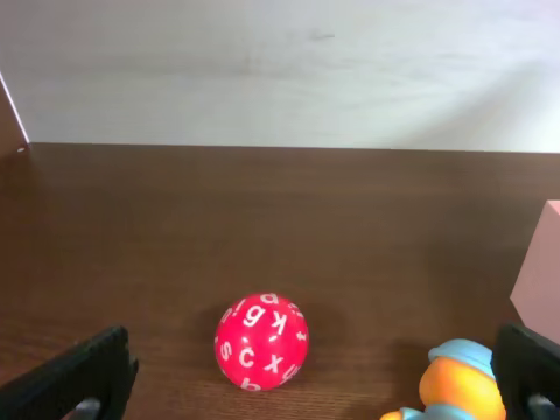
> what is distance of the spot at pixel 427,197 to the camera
Depth: 46.3 cm.
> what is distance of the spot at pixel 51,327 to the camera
Depth: 32.9 cm.
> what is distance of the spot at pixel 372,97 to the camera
Depth: 56.0 cm.
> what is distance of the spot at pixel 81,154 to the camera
Depth: 64.7 cm.
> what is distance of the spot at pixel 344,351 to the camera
Depth: 28.3 cm.
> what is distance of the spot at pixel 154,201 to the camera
Depth: 50.1 cm.
